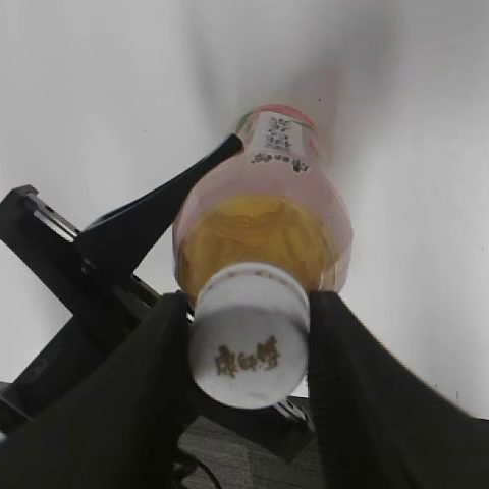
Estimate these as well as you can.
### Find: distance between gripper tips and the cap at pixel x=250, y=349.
1.0 centimeters.

